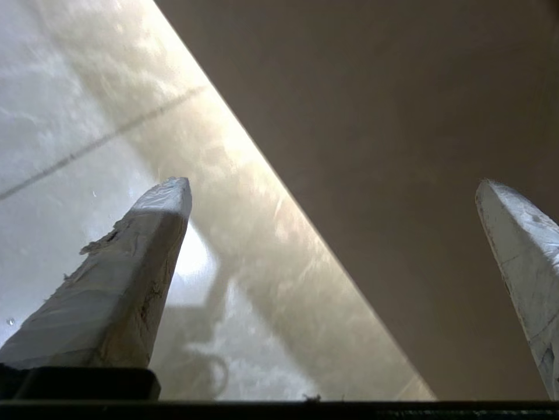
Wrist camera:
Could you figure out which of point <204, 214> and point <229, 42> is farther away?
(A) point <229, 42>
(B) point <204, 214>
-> B
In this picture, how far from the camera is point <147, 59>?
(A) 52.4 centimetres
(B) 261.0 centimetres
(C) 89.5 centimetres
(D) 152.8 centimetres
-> A
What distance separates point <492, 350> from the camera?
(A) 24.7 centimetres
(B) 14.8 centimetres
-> A
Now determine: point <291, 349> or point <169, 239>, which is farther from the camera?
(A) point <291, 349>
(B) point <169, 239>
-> A
